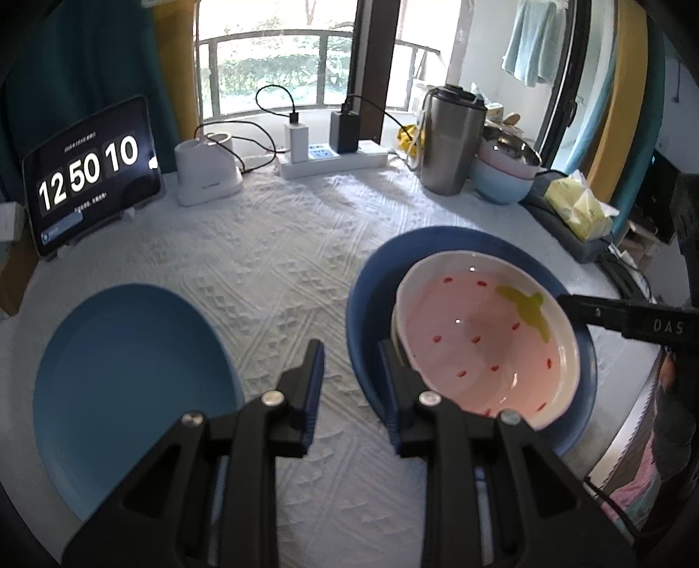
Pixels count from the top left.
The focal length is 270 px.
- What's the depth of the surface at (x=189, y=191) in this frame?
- 12.8 in
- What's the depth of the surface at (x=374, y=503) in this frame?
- 5.0 in
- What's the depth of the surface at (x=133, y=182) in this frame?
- 10.9 in
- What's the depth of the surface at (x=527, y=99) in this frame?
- 58.3 in
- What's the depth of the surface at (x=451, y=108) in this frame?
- 11.0 in
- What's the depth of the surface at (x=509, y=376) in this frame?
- 5.8 in
